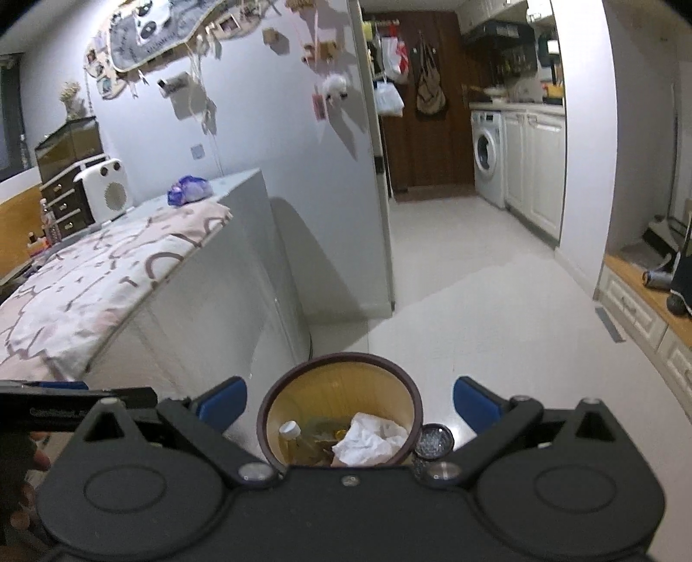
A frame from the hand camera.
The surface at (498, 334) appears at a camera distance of 126.8 centimetres.
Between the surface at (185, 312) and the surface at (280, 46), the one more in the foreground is the surface at (185, 312).
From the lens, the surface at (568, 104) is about 115.7 centimetres away.
